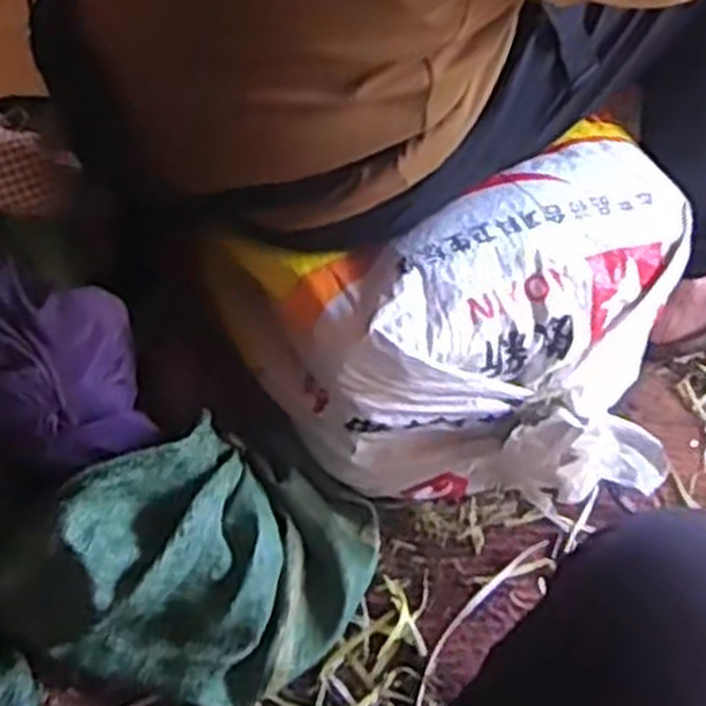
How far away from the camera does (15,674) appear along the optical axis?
773 millimetres

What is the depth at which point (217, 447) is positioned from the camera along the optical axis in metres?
0.809

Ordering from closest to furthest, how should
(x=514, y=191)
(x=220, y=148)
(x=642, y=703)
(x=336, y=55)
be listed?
(x=642, y=703) < (x=336, y=55) < (x=220, y=148) < (x=514, y=191)

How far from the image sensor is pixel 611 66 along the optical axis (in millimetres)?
834

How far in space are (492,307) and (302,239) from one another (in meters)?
0.174

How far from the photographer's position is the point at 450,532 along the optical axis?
0.909m

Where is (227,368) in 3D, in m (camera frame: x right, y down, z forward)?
(-0.115, 0.014, 0.876)

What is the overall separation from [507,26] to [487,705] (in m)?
0.484

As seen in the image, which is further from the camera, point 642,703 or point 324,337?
point 324,337

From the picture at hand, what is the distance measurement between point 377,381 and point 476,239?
144 millimetres

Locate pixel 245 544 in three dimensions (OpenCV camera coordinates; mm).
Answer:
(-89, 160, 800)

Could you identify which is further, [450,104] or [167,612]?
[167,612]

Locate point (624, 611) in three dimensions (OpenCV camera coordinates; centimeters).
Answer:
(12.6, 12.0, 45.4)

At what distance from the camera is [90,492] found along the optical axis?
28.93 inches

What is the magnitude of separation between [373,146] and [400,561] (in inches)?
15.65

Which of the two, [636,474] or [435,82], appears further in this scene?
[636,474]

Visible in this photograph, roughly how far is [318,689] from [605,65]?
0.590 meters

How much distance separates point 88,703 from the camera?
2.642ft

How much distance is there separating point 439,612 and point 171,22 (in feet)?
1.800

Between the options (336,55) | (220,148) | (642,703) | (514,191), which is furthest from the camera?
(514,191)

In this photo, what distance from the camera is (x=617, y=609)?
457 millimetres

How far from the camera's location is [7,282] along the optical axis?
739 mm

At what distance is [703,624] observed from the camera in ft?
1.416
